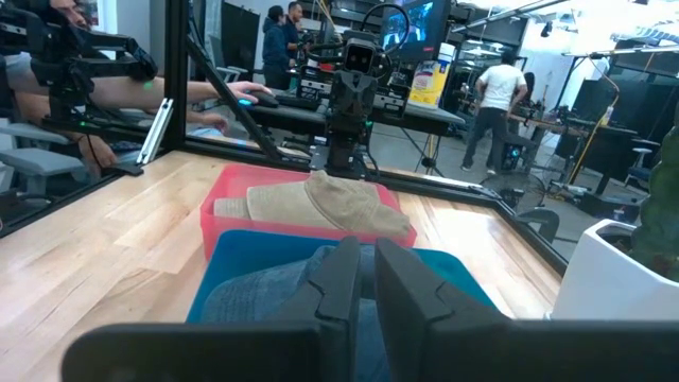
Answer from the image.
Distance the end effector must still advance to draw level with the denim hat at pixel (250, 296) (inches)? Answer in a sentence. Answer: The denim hat at pixel (250, 296) lies ahead of the gripper tips, along the gripper axis, by 5.2 inches.
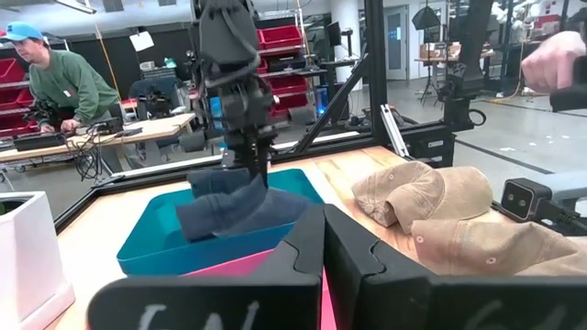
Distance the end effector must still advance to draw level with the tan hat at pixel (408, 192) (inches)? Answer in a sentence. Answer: The tan hat at pixel (408, 192) lies ahead of the gripper tips, along the gripper axis, by 10.6 inches.
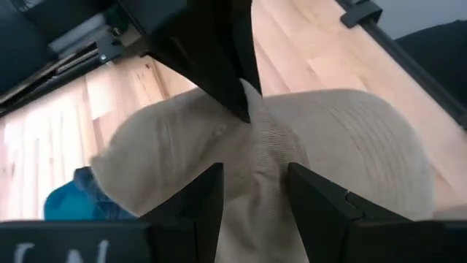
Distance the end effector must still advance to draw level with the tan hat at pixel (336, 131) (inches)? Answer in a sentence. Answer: The tan hat at pixel (336, 131) lies ahead of the gripper tips, along the gripper axis, by 1.5 inches.
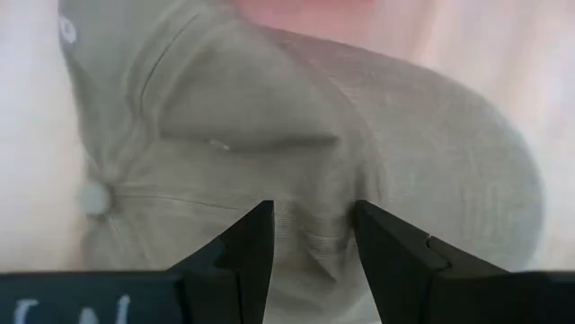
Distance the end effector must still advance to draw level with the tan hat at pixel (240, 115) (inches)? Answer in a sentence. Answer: The tan hat at pixel (240, 115) lies ahead of the gripper tips, along the gripper axis, by 1.1 inches.
